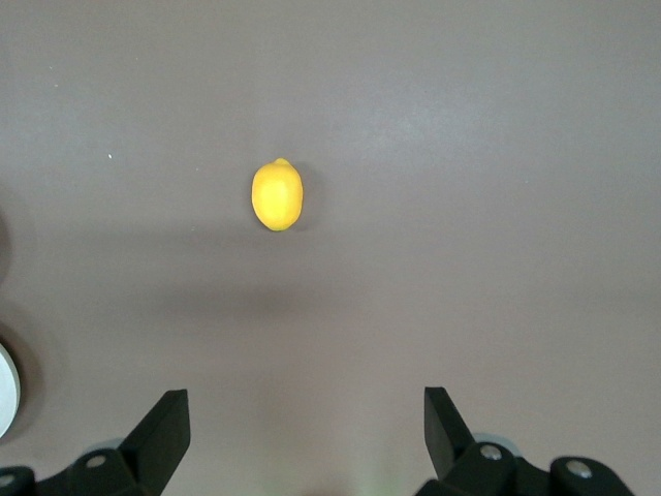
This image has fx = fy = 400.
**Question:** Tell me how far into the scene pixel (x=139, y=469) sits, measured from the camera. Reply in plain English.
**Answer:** 11.3 cm.

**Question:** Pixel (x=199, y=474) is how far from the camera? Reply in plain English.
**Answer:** Depth: 63.6 cm.

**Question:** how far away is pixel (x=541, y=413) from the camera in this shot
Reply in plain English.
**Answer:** I'd estimate 61.1 cm.

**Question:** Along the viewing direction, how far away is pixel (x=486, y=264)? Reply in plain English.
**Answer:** I'd estimate 56.6 cm.

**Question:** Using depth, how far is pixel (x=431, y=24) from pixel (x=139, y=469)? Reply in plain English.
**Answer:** Around 55.6 cm.

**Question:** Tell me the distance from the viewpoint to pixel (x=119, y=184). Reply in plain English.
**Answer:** Its depth is about 54.7 cm.

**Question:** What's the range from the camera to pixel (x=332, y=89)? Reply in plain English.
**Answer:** The depth is 52.2 cm.

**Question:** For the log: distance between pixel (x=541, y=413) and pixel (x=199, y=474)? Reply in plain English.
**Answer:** 54.7 cm

